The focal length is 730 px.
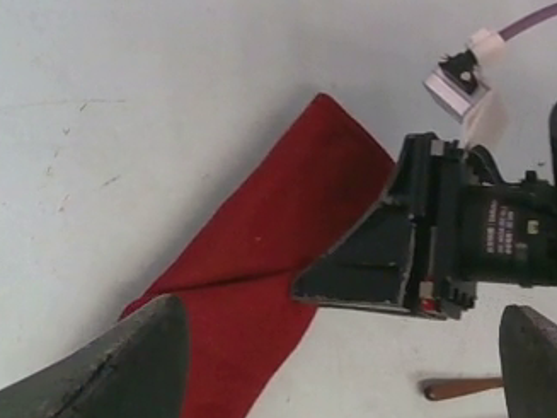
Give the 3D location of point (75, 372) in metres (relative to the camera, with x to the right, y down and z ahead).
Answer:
(-0.028, 0.023, 0.104)

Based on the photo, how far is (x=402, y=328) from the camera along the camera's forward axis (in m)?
0.501

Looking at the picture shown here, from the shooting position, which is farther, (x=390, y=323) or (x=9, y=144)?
(x=390, y=323)

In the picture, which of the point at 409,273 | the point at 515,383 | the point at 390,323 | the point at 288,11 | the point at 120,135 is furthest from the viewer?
the point at 288,11

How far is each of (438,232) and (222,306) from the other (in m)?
0.132

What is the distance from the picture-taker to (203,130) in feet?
1.564

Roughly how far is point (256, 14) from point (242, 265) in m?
0.186

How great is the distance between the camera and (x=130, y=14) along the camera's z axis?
478 mm

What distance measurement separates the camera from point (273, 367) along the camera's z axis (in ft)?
1.458

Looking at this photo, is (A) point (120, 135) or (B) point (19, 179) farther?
(A) point (120, 135)

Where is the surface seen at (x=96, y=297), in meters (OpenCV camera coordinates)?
(-0.101, 0.050, 0.420)

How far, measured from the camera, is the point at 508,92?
611 millimetres

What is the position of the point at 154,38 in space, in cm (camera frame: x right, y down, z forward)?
(-7.8, -10.9, 48.0)

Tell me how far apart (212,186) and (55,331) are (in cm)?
12.9

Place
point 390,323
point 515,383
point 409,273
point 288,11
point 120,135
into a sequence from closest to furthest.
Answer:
point 515,383, point 409,273, point 120,135, point 390,323, point 288,11

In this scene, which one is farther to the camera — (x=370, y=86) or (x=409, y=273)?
(x=370, y=86)

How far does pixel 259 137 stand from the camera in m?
0.494

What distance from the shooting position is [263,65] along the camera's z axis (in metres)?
0.510

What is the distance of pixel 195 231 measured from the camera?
456 mm

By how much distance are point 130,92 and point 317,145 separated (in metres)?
0.123

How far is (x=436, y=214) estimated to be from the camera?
40.5 cm

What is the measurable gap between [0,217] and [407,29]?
33.7cm

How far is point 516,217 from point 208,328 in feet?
0.607
